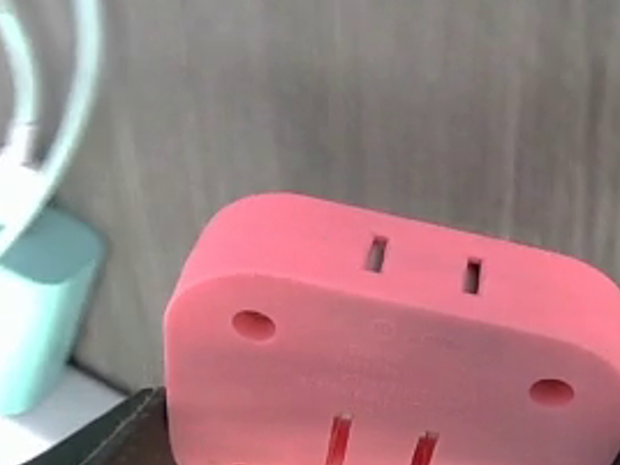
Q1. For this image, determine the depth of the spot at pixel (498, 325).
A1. 112 millimeters

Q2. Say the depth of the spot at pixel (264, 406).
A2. 130 millimeters

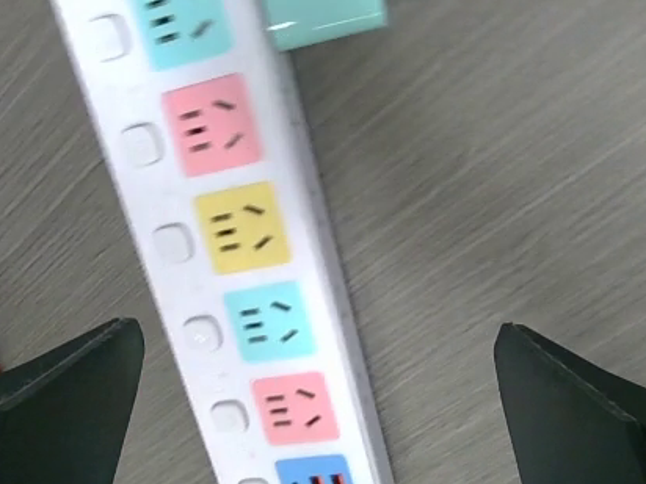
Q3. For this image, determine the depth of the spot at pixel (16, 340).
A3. 323 millimeters

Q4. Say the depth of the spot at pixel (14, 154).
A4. 291 millimeters

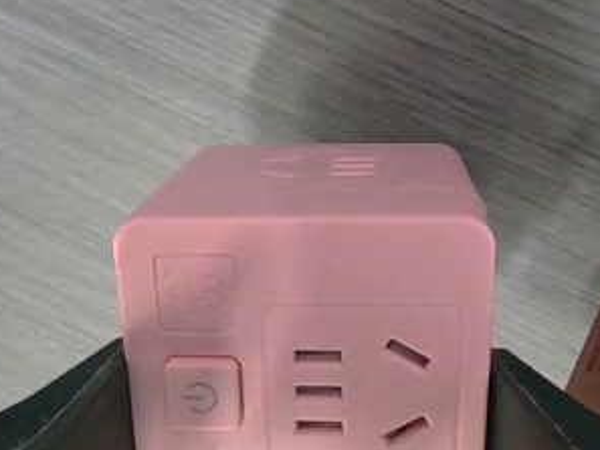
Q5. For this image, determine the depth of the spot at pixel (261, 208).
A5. 122 millimeters

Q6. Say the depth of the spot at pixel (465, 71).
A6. 176 millimeters

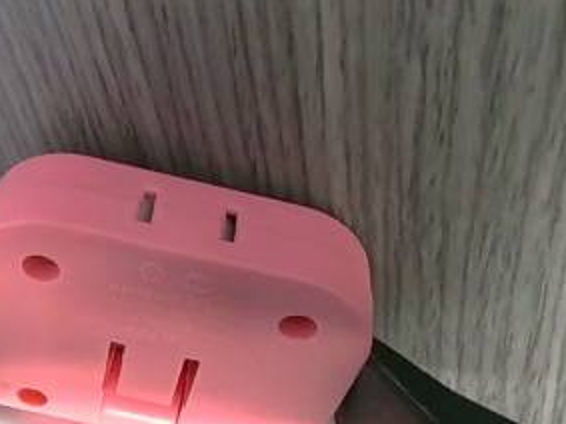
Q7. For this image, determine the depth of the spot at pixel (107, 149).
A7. 126 millimeters

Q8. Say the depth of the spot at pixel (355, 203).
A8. 125 millimeters

